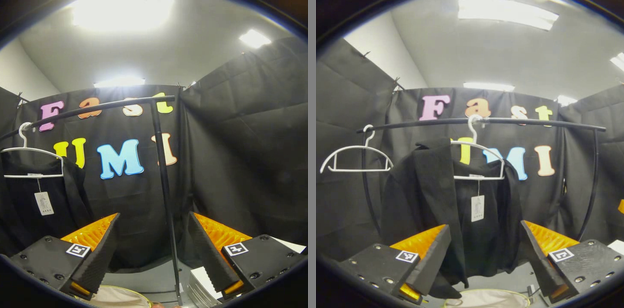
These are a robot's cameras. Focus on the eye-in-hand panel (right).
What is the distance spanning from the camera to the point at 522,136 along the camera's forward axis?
102.2cm

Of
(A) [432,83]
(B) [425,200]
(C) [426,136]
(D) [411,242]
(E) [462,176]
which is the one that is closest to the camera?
(D) [411,242]

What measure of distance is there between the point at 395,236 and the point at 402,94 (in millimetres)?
1504

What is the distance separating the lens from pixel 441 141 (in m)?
0.291

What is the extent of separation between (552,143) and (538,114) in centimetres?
36.3

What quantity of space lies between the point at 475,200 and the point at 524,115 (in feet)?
3.510

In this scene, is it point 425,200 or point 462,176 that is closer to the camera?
point 425,200

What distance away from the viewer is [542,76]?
2.276m

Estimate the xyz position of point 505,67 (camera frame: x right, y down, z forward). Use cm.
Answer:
(68.5, -205.7, 226.9)

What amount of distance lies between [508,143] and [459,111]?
0.589 meters

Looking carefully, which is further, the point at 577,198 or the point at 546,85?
the point at 546,85

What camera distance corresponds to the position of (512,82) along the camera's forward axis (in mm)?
2736

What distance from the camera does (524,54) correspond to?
1802 millimetres

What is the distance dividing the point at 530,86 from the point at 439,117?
2688 mm

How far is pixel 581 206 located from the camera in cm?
72.8

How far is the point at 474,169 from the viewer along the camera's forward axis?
16.06 inches

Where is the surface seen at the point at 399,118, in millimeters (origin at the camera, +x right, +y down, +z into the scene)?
(-692, -386, 1178)

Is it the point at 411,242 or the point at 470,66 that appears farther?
the point at 470,66

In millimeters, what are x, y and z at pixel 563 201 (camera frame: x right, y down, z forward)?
(722, 427, 836)

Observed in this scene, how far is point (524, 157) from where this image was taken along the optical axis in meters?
0.980

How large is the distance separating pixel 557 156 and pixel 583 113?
609 millimetres

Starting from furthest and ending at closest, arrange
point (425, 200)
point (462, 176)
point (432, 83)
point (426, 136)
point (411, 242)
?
point (432, 83) > point (426, 136) > point (462, 176) > point (425, 200) > point (411, 242)

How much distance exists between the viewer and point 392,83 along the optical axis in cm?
120.0
